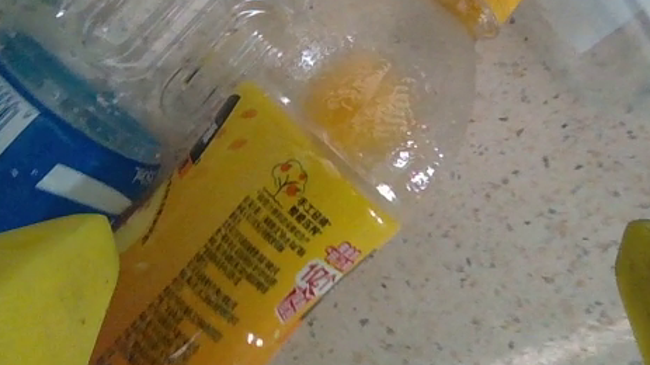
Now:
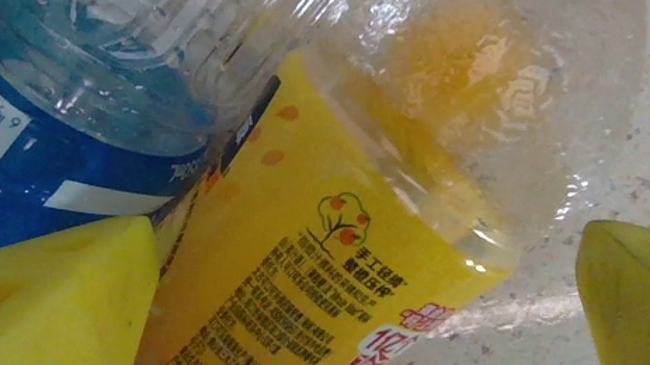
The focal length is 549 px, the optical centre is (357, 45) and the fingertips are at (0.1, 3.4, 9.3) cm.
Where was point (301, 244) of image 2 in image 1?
[259, 199]
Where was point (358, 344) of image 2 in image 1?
[296, 276]
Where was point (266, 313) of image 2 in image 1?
[231, 253]
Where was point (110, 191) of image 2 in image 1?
[89, 177]
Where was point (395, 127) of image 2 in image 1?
[320, 122]
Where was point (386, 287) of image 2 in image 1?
[317, 226]
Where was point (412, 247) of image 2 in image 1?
[334, 196]
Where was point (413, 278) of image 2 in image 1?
[335, 220]
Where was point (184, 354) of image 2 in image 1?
[166, 292]
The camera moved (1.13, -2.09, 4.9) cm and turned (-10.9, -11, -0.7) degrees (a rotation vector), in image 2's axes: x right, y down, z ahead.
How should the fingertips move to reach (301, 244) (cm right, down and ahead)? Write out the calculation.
Same point in image 1: (259, 199)
Lens distortion: small
With the camera's turn undone = (259, 199) rotated by (10.9, 11, 0.7) degrees = (366, 89)
Disparity in y = 89 - 244 = -155 px
Pixels from centre = 89 - 45 = 44 px
Depth = (focal length * move down - pixels from centre * move ahead) / disparity = (549 * (-2.09) - 44 * 4.9) / (-155) = (-1147.41 - 215.6) / (-155) = -1363.01 / (-155) = 8.8 cm
Right of the camera = (x - centre x) * depth / focal length = (301 - 357) * 8.8 / 549 = -0.9 cm
Down from the camera = (y - centre y) * depth / focal length = (244 - 45) * 8.8 / 549 = 3.2 cm
From the fingertips = (right, down, depth) - fingertips = (-0.9, 3.2, 8.8) - (0.1, 3.4, 9.3) = (-1.0, -0.2, -0.5) cm
Between the fingers? yes
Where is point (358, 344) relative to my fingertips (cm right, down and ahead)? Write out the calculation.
Same point in image 1: (296, 276)
Lens distortion: small
With the camera's turn undone = (296, 276) rotated by (10.9, 11, 0.7) degrees = (400, 160)
Disparity in y = 160 - 344 = -184 px
Pixels from centre = 160 - 45 = 115 px
Depth = (focal length * move down - pixels from centre * move ahead) / disparity = (549 * (-2.09) - 115 * 4.9) / (-184) = (-1147.41 - 563.5) / (-184) = -1710.91 / (-184) = 9.3 cm
Right of the camera = (x - centre x) * depth / focal length = (358 - 357) * 9.3 / 549 = 0.0 cm
Down from the camera = (y - centre y) * depth / focal length = (344 - 45) * 9.3 / 549 = 5.1 cm
From the fingertips = (right, down, depth) - fingertips = (0.0, 5.1, 9.3) - (0.1, 3.4, 9.3) = (-0.1, 1.7, 0.0) cm
Between the fingers? maybe
